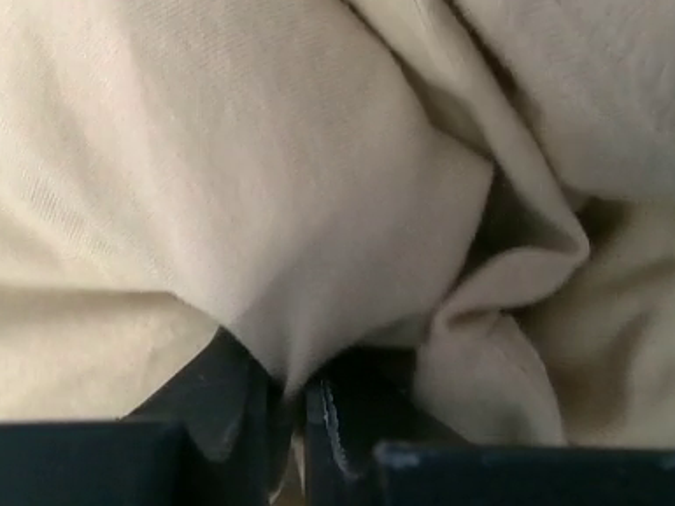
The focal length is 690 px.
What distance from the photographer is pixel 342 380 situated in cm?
9.4

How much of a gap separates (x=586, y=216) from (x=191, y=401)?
0.069 metres

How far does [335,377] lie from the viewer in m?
0.095

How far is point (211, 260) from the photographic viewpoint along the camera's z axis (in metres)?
0.101

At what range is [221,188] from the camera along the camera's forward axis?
3.85 inches

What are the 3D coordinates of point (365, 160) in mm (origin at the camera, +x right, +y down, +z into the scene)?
(4, -13, 97)

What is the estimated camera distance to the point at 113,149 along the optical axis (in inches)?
4.07

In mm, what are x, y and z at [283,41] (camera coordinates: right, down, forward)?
(-8, -30, 95)

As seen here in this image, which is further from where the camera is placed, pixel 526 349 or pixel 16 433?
pixel 526 349

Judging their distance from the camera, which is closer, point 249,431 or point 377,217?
point 249,431

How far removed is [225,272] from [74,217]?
0.031 meters

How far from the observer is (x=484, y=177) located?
0.104 metres

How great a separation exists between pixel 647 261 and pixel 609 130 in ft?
0.085

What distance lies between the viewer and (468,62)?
0.318ft

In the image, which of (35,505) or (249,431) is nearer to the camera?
(35,505)

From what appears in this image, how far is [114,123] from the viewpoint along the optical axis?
0.334 ft

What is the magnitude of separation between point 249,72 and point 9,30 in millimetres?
43
